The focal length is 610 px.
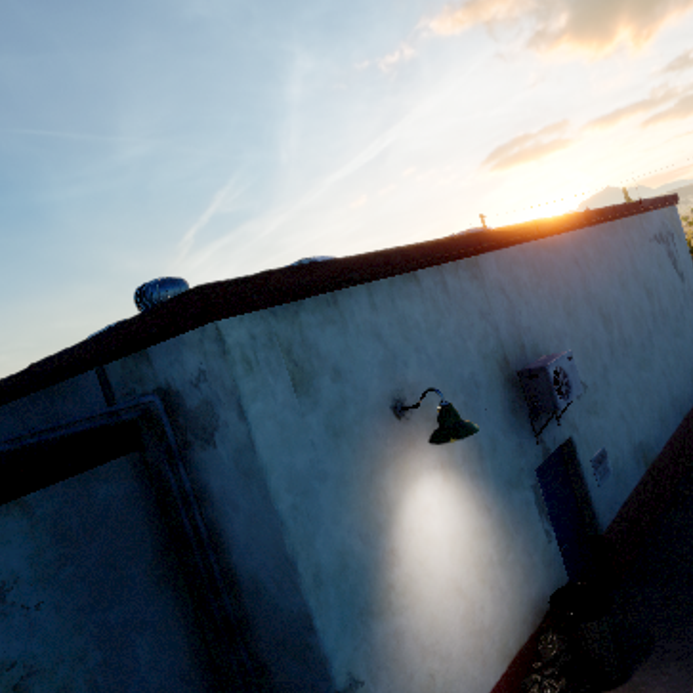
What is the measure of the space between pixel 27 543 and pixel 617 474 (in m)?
7.50

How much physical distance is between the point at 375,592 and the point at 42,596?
252 centimetres

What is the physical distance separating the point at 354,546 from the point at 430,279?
9.33 ft

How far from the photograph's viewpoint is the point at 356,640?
15.4 feet

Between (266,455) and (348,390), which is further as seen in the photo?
(348,390)

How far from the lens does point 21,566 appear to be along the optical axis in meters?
4.70

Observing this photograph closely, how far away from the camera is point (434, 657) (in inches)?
207

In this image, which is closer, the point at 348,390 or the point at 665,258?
the point at 348,390

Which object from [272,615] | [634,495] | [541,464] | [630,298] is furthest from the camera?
[630,298]

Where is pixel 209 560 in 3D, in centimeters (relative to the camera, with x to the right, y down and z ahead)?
(-114, 179, 521)

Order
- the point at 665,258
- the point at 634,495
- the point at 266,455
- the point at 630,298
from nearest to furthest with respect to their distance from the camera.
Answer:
1. the point at 266,455
2. the point at 634,495
3. the point at 630,298
4. the point at 665,258

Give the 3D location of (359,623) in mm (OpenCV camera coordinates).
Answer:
(117, 2153, 4761)

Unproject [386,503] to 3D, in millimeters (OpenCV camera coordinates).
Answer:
(358, 1342, 5228)

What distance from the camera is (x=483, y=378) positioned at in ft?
21.9

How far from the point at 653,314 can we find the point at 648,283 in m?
0.61

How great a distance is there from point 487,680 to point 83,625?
11.9ft

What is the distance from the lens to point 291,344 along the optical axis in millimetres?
4831

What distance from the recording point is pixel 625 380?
9.63 metres

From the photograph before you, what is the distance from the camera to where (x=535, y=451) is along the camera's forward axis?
7174mm

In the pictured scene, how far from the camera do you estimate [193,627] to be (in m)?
5.52

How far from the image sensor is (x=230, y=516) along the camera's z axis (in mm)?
4843

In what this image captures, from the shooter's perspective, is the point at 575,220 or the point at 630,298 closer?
the point at 575,220

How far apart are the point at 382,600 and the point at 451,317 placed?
293 centimetres
